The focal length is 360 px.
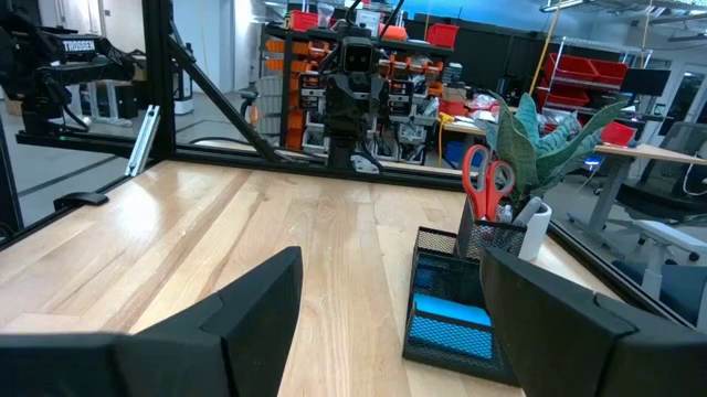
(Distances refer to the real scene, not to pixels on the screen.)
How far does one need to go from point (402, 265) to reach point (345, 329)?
0.479ft

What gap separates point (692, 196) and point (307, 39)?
2949mm

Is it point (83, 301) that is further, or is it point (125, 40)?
point (125, 40)

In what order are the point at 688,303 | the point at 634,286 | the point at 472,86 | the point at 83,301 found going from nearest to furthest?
the point at 83,301
the point at 634,286
the point at 688,303
the point at 472,86

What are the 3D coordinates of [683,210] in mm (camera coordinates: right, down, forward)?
(2279, 69, 2439)

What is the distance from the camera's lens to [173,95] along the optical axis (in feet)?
2.27

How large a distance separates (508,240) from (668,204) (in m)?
2.94

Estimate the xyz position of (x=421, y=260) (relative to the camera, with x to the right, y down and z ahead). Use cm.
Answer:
(7.5, 6.9, 40.4)

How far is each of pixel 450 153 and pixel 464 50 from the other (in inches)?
79.27

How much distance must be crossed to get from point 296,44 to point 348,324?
97.66 inches

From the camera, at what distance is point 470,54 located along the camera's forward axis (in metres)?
4.54

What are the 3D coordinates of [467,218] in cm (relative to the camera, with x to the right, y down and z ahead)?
(13.6, 2.3, 42.8)

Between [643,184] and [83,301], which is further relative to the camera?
[643,184]

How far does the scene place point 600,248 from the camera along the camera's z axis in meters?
2.66

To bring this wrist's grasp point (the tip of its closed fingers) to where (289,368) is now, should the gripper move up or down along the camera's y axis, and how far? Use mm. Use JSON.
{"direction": "down", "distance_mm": 115}

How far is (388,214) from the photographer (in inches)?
23.69

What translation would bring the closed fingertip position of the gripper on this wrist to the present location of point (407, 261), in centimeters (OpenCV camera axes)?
(5.7, 6.2, 35.4)

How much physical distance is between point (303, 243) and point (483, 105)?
2526mm

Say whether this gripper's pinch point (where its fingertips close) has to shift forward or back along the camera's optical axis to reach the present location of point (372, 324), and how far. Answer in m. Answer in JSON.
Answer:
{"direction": "forward", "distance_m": 0.232}

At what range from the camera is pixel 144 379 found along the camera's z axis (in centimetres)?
3.9

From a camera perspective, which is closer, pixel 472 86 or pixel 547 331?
pixel 547 331

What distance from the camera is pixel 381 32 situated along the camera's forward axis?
208.3cm

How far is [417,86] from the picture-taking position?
2.19 metres

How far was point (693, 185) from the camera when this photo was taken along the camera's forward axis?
2.56m

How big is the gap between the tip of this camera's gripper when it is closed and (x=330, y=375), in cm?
20.9

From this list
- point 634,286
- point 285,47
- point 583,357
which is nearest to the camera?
point 583,357

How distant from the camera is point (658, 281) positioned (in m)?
1.31
